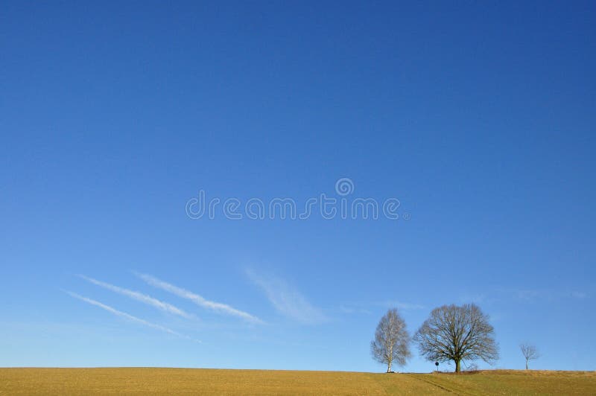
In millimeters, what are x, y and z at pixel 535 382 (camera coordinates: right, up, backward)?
(30671, -23834, -58531)

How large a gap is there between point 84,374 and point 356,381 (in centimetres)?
3485

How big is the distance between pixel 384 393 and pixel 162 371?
34.5 metres

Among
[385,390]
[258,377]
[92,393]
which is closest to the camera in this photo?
[92,393]

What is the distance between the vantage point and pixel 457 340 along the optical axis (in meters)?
76.2

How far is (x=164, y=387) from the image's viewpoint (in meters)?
46.5

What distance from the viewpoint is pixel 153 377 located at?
56188 mm

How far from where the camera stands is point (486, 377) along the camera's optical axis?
63.2m

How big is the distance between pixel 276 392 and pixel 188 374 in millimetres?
20504

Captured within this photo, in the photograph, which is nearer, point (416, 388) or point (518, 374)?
point (416, 388)

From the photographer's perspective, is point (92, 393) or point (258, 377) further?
point (258, 377)

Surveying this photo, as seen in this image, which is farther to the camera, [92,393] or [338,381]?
[338,381]

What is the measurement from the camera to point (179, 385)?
159 ft

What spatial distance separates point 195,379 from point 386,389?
22255 millimetres

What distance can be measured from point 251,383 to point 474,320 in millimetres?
43880

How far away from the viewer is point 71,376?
181 ft

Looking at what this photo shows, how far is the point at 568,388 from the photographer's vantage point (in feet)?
173

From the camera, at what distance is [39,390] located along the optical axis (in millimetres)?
41656

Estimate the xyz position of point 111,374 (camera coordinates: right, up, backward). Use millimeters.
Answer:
(-23839, -22602, -57844)

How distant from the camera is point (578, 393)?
48.2m

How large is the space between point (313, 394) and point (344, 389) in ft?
18.2

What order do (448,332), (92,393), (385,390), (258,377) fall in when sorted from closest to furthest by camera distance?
(92,393), (385,390), (258,377), (448,332)

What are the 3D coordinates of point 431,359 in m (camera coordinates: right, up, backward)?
(22.67, -27.34, -76.75)
